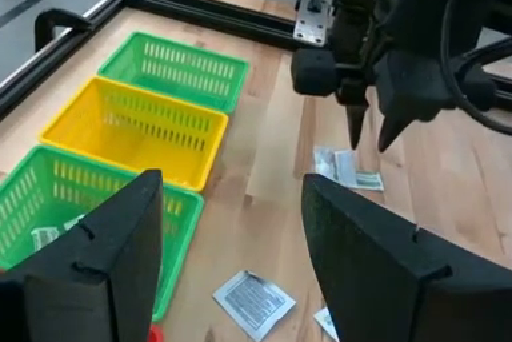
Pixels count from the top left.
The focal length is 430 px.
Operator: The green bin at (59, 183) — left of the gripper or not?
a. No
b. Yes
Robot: b
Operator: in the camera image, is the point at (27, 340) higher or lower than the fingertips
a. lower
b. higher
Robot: a
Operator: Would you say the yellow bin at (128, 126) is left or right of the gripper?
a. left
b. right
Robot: a
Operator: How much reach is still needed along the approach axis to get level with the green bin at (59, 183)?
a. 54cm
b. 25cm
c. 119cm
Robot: b
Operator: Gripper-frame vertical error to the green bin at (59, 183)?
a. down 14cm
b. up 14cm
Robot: a
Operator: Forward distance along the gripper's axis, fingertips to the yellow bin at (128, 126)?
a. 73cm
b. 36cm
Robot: b
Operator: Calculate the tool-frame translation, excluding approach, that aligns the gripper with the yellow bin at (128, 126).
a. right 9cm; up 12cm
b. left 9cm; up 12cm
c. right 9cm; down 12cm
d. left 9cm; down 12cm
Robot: d
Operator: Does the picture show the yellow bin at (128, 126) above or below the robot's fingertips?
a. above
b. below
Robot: a
